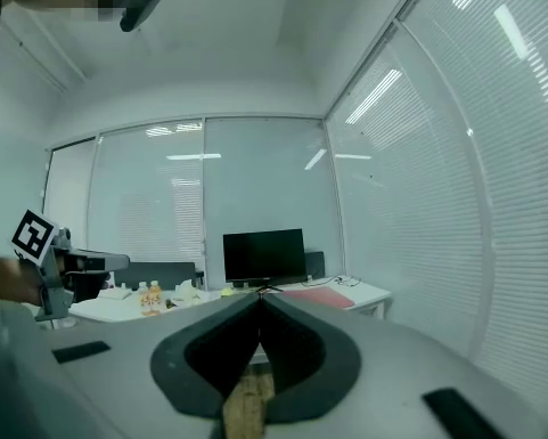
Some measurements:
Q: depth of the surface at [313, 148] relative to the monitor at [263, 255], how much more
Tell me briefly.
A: That's about 0.35 meters.
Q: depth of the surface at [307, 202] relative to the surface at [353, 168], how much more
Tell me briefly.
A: That's about 0.23 meters.
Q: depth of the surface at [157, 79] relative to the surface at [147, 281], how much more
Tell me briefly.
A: That's about 0.19 meters.
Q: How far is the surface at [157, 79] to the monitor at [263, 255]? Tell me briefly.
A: I get 2.35 meters.
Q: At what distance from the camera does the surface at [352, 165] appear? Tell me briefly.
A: It's roughly 1.37 meters from the lens.
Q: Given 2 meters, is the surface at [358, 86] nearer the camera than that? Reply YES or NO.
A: YES
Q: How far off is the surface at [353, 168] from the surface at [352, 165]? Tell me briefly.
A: The distance is about 0.03 meters.
